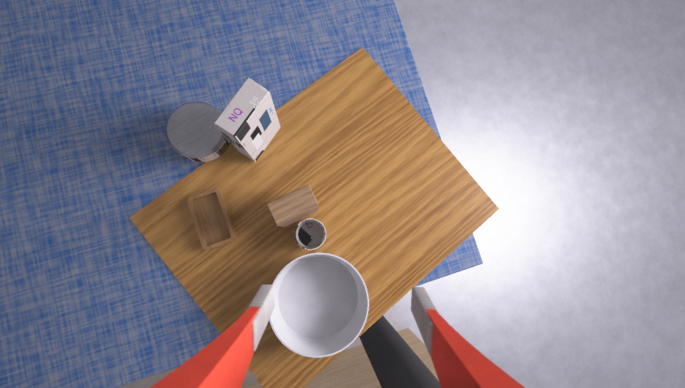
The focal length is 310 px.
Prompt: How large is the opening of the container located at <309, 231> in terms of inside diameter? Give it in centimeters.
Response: roughly 4.1 centimetres

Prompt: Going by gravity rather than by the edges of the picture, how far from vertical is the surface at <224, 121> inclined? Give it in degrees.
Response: roughly 90°

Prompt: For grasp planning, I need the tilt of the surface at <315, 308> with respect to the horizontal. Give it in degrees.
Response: roughly 0°

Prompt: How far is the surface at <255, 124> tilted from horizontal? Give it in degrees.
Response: roughly 90°

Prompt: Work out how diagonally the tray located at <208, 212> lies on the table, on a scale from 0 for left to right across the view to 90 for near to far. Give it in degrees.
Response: roughly 70°

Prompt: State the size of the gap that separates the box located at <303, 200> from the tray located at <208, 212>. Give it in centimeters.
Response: roughly 6.7 centimetres

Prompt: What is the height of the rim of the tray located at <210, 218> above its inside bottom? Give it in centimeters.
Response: roughly 0.8 centimetres

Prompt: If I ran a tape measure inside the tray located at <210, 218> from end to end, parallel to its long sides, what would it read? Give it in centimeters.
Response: roughly 7.1 centimetres

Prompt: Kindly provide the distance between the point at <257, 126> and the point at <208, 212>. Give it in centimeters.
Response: roughly 15.8 centimetres

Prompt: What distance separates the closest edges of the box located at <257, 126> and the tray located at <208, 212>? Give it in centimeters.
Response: roughly 6.5 centimetres

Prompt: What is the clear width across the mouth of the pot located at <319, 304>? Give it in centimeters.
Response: roughly 13.0 centimetres

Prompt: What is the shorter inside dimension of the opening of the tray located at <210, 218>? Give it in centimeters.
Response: roughly 3.7 centimetres

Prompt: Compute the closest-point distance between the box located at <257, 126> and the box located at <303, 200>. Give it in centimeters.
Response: roughly 8.1 centimetres

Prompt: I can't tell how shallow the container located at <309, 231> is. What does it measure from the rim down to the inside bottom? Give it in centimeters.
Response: roughly 4.3 centimetres

